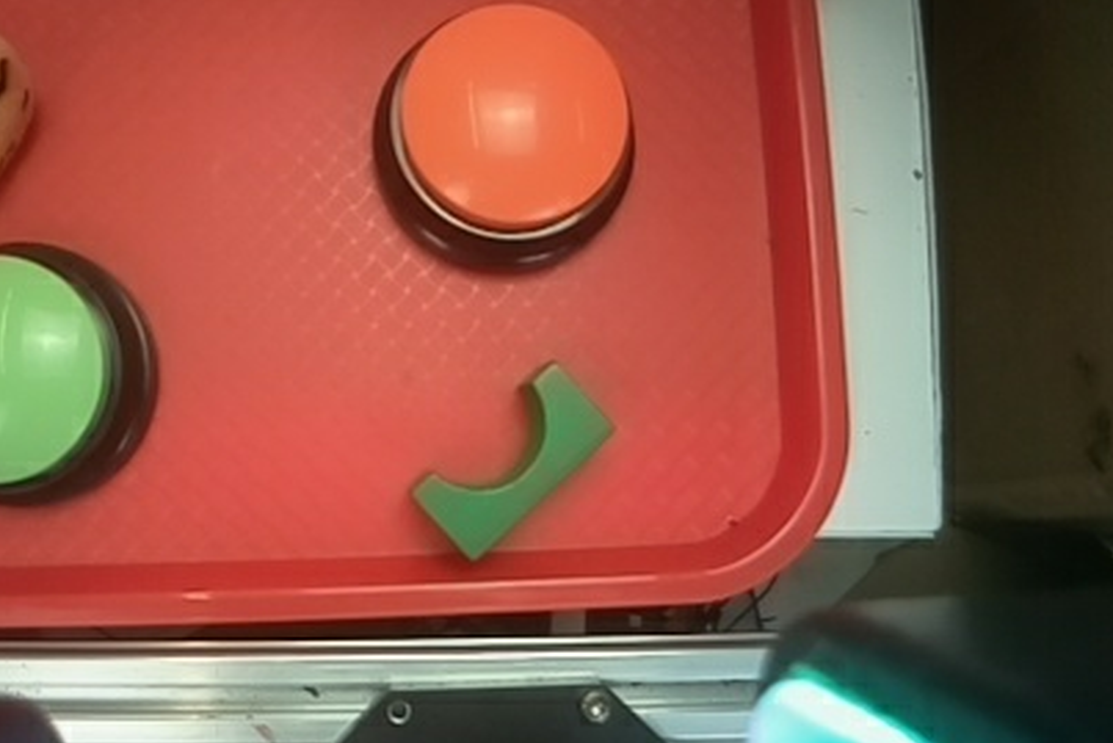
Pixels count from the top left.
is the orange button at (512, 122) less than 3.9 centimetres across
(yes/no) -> no
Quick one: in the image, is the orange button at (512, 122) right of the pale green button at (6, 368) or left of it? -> right
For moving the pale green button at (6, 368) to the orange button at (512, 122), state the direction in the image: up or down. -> up
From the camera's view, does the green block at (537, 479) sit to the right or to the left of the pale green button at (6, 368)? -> right
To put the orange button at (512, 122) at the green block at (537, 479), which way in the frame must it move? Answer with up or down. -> down
